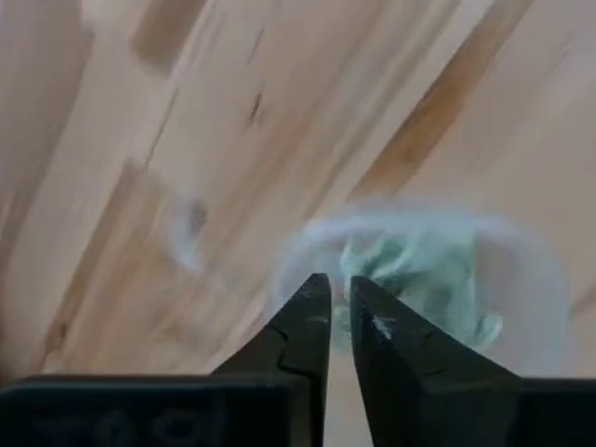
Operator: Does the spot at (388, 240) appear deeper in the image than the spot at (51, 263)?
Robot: no
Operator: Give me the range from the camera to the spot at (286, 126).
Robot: 16.4 cm
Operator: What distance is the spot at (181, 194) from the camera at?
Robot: 18.0 cm
